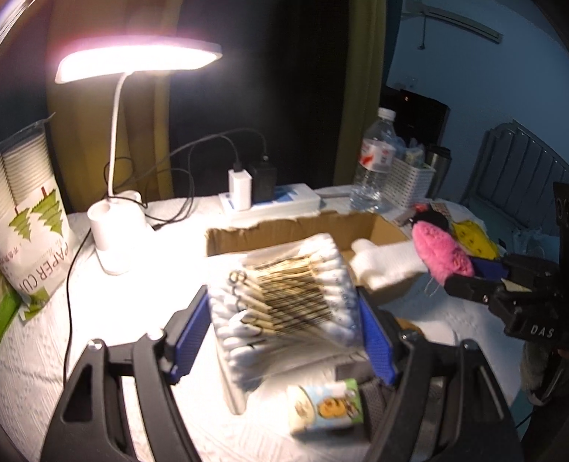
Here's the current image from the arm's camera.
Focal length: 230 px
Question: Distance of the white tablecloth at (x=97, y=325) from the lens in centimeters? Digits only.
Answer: 18.0

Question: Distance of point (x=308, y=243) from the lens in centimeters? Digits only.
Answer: 12.1

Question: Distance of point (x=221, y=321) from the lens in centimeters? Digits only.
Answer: 8.7

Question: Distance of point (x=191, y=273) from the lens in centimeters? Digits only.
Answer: 28.1

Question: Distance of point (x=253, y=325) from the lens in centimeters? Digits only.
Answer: 8.5

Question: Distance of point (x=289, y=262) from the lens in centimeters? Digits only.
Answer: 11.0

